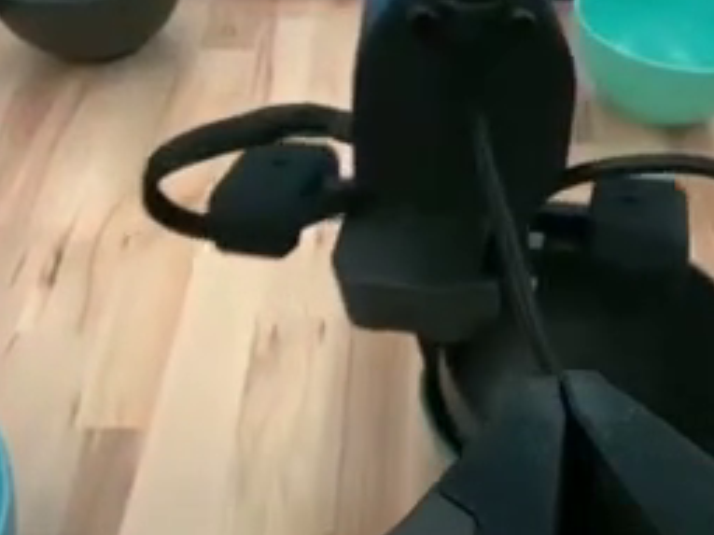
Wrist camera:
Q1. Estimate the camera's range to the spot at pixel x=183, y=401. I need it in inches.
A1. 19.2

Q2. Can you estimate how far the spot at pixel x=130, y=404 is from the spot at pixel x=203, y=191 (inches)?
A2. 6.8

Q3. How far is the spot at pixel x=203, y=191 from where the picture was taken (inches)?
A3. 24.0

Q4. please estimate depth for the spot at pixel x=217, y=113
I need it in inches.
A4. 26.4

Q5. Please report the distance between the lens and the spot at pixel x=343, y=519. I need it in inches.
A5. 17.1

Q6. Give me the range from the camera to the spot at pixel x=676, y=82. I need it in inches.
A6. 23.1

